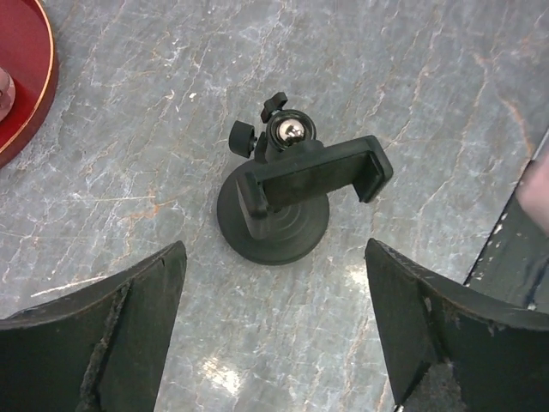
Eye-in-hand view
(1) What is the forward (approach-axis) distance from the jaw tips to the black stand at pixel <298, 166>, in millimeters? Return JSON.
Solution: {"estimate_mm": 33}
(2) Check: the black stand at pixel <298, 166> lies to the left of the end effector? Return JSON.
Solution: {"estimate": false}
